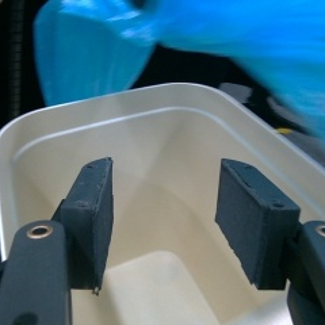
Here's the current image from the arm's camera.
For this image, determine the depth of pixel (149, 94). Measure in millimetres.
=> 236 mm from the camera.
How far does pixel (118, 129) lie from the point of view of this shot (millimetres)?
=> Pixel (118, 129) sits about 239 mm away.
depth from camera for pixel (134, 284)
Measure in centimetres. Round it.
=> Roughly 34 cm.
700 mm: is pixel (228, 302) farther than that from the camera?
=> no
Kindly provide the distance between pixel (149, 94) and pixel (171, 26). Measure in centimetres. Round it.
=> Best guess: 11 cm.
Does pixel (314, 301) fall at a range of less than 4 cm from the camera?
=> no
